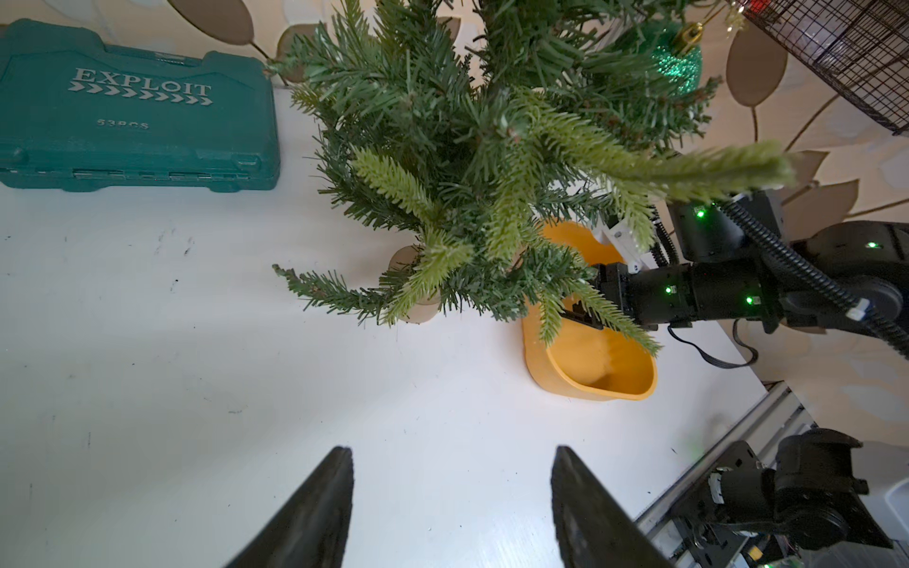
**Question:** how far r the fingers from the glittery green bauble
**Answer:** About 20 cm.

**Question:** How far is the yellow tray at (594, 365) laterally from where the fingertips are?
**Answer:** I'd say 20 cm to the right.

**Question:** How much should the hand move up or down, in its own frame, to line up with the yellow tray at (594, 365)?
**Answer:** Move the gripper 21 cm down.

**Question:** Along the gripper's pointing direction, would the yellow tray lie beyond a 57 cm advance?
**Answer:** no

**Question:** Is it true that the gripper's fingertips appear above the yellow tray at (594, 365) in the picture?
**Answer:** No.

